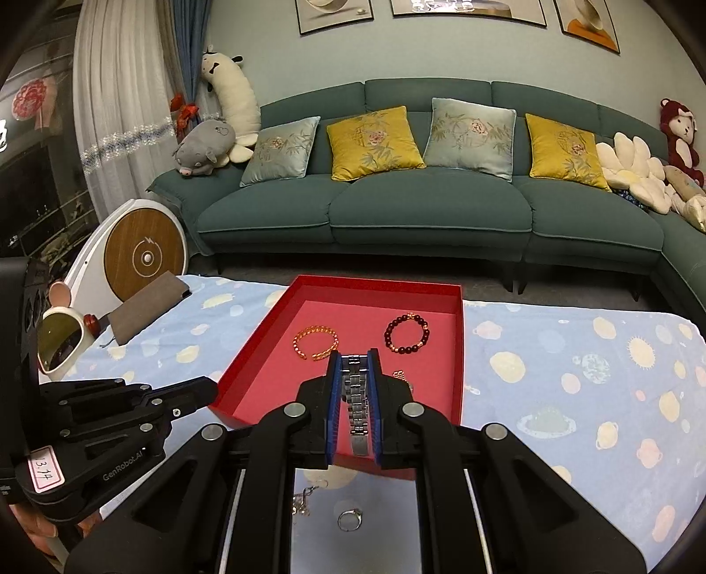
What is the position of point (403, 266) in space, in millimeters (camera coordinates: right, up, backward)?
(227, 89, -1213)

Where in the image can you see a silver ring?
(350, 519)

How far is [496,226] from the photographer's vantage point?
0.769 meters

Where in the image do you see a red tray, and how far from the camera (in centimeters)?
(459, 353), 27.0 centimeters

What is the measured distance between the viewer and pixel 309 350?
0.348m

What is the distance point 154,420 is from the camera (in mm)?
99

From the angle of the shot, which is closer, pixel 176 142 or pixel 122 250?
pixel 122 250

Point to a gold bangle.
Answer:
[316,342]

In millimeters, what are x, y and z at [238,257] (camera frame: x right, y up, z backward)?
(-699, 179, -1549)

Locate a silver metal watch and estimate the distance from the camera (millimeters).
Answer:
[356, 402], 115 millimeters

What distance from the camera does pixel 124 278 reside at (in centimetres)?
84.6

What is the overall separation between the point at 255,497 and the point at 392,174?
45.66 inches

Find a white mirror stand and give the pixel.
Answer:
(62, 344)

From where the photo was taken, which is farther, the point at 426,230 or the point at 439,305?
the point at 426,230

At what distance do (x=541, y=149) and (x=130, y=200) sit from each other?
1.865 meters

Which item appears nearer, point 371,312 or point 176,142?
point 371,312

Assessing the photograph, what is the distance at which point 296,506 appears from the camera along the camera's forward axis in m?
0.183

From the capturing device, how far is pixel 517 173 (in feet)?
3.299

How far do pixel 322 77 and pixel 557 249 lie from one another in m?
1.573

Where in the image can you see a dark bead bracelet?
(407,333)

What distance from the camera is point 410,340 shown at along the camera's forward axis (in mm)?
341

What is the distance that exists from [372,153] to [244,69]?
52.01 inches

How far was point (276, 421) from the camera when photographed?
0.238 ft
